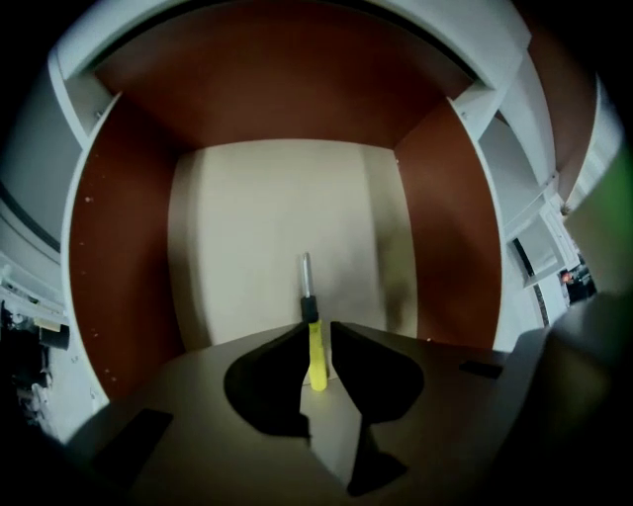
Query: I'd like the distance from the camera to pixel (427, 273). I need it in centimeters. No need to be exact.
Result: About 14 centimeters
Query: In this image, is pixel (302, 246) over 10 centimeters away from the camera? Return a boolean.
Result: True
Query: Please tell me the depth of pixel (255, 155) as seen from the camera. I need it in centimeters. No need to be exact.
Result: About 13 centimeters
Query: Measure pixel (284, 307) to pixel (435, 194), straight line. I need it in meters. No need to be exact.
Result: About 0.19 meters
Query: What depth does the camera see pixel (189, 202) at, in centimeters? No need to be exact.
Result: About 12 centimeters
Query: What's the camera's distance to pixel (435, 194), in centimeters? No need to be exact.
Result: About 12 centimeters
